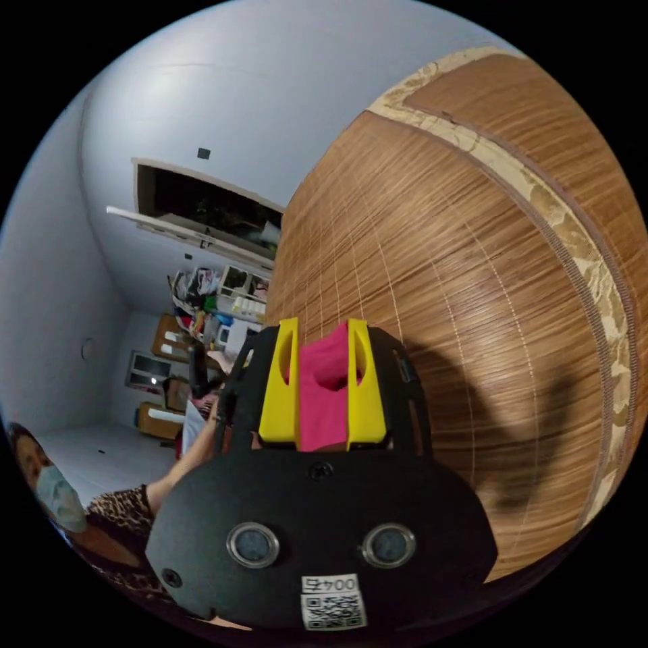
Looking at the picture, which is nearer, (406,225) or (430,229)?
(430,229)

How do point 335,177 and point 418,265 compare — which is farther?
point 335,177

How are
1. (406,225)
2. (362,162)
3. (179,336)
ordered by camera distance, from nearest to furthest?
(406,225), (362,162), (179,336)

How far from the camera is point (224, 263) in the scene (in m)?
2.64

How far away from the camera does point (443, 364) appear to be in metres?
0.21

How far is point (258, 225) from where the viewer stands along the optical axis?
10.763 ft

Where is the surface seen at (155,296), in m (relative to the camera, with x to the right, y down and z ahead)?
(-4.015, -0.759, 3.444)

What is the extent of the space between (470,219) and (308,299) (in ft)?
1.48

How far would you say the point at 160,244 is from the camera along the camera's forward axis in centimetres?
212.1

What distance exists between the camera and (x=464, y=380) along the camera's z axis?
18.1cm

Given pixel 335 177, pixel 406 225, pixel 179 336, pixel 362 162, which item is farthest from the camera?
pixel 179 336

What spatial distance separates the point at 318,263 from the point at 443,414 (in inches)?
19.98

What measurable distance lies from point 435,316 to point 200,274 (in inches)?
128.05

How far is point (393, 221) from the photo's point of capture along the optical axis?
1.094 feet

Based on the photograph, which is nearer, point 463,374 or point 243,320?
point 463,374

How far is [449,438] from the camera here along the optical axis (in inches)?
6.82

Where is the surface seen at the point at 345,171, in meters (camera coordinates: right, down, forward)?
(0.090, -0.606, 0.581)

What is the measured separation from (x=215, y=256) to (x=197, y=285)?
0.55m

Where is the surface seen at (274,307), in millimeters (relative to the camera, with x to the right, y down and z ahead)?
(-204, -89, 785)

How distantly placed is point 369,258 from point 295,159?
163.8cm

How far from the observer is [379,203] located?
38.1 centimetres

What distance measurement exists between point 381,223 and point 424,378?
326 millimetres

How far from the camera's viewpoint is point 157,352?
3889mm
